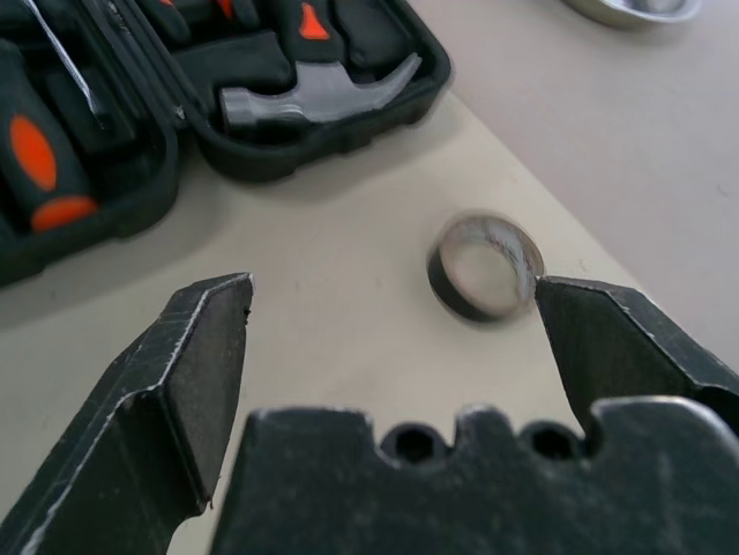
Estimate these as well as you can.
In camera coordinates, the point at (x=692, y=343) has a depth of 6.5 cm.
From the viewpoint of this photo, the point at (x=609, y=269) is 24.7 cm away.
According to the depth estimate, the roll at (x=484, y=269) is 22.3 cm from the camera.
